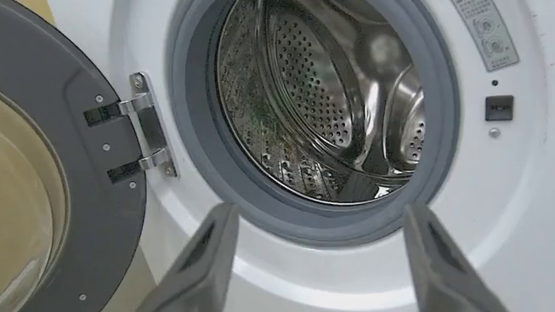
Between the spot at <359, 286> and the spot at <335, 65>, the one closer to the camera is the spot at <359, 286>.
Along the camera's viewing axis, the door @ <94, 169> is 20.2 in out.
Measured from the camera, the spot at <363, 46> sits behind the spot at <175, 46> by 11.1 in.
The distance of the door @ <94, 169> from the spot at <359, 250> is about 13.0 in.
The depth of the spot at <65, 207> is 19.6 in.
